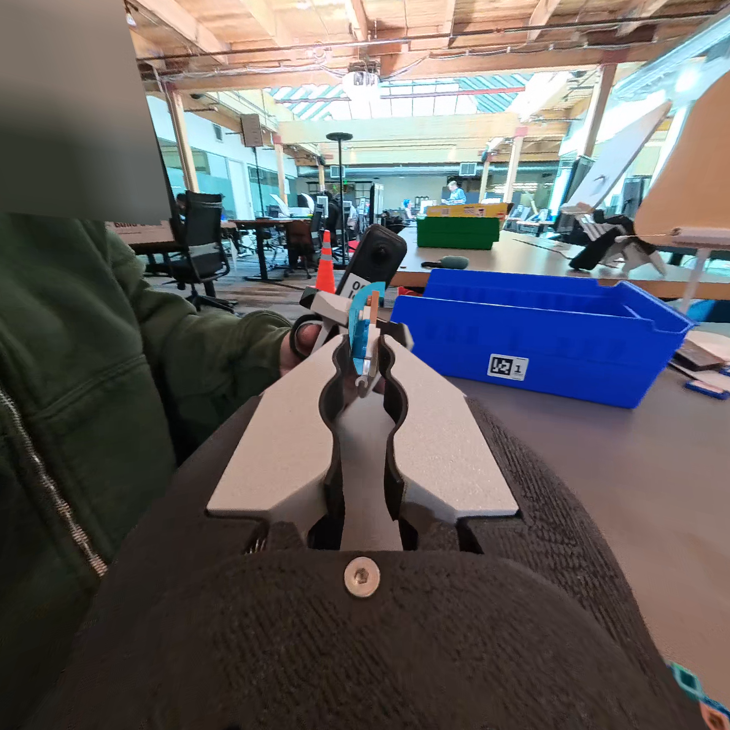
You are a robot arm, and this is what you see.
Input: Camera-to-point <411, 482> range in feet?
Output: 0.2 ft
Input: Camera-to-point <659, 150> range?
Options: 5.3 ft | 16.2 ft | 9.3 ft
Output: 16.2 ft
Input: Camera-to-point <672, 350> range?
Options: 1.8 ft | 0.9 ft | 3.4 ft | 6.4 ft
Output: 0.9 ft
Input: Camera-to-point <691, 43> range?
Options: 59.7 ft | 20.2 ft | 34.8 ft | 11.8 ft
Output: 11.8 ft
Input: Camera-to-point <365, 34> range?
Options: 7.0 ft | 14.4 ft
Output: 14.4 ft
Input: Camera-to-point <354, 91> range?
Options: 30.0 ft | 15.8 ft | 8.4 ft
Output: 15.8 ft
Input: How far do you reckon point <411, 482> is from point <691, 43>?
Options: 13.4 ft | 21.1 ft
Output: 21.1 ft
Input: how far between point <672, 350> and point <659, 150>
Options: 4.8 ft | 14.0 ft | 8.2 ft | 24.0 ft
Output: 24.0 ft
